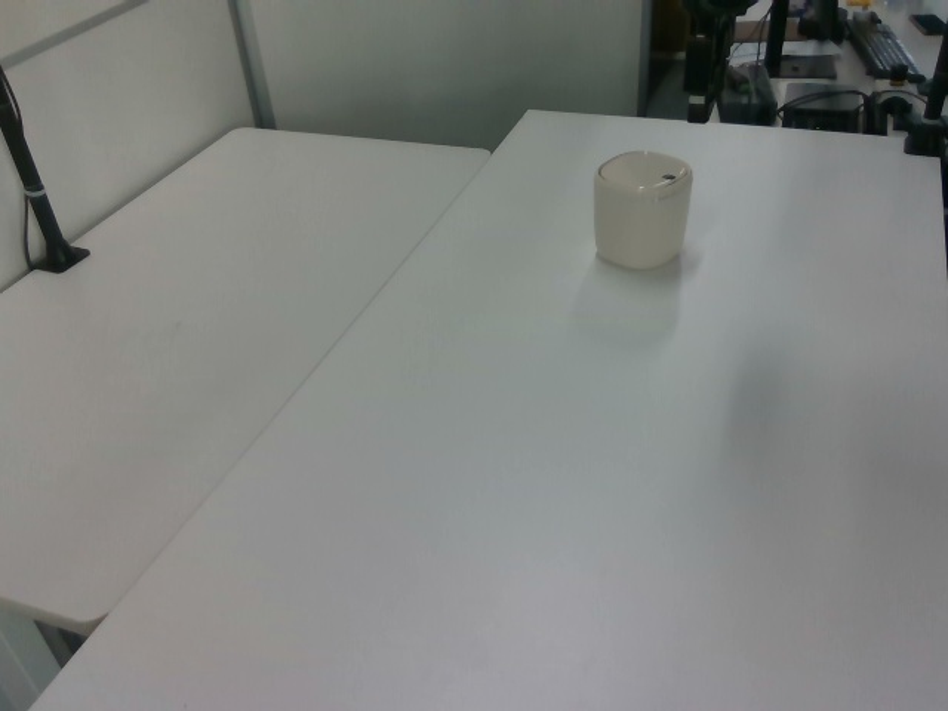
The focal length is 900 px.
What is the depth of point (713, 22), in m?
0.948
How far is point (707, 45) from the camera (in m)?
0.934
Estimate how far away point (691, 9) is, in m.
0.954
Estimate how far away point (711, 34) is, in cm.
95.2
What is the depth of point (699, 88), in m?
0.959
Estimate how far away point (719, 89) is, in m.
1.071
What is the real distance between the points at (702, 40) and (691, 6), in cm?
4.7
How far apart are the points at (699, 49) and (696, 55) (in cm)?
0.7
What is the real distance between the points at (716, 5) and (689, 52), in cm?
5.4
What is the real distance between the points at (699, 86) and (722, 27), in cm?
7.4
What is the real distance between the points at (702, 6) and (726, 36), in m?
0.046
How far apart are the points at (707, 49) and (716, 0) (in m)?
0.051
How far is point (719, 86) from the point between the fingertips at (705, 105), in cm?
4.5
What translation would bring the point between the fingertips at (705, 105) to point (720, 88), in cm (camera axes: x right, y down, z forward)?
2.4, -2.8, 2.5
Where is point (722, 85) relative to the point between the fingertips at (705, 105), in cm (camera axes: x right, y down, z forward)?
2.5, -3.1, 2.3
